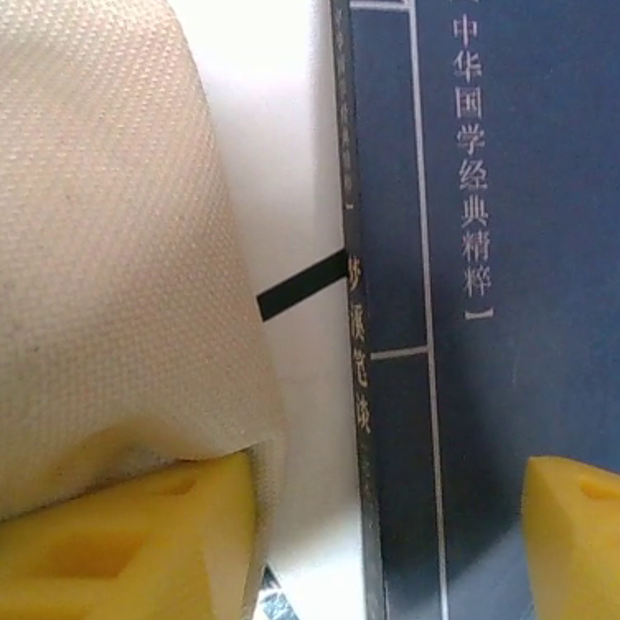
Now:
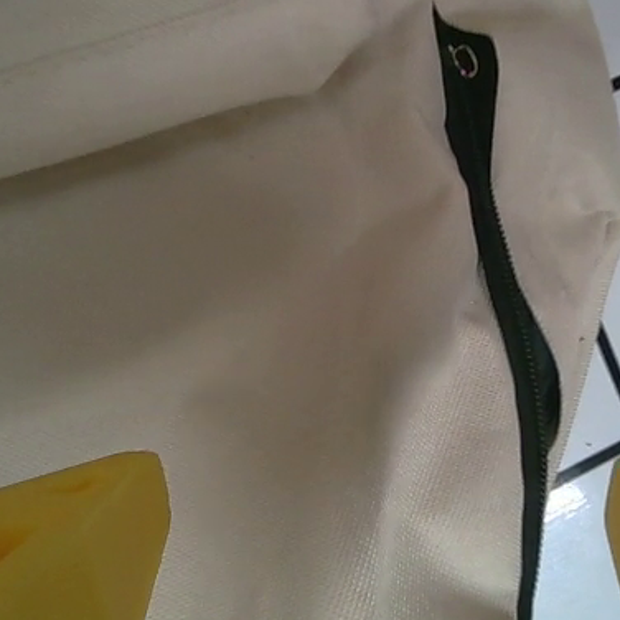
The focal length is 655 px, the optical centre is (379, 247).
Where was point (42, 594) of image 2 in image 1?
on the gripper
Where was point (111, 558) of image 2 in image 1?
on the gripper
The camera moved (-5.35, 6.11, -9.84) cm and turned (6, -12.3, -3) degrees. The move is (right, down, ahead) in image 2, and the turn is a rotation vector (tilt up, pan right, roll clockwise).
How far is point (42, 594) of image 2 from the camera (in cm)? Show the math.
Same point in image 1: it moves with the camera, so can't triangulate
Depth by eye ~ 6.3 cm
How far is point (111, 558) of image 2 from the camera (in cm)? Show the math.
Same point in image 1: it moves with the camera, so can't triangulate
Depth by eye ~ 7.8 cm
